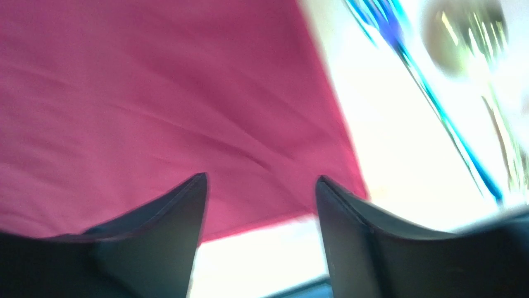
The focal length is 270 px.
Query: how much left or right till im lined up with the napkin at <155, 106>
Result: Estimate: 8.6 cm left.
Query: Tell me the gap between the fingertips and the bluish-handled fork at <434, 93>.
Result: Roughly 13.2 cm.
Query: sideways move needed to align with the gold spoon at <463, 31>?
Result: Estimate: 12.1 cm right.
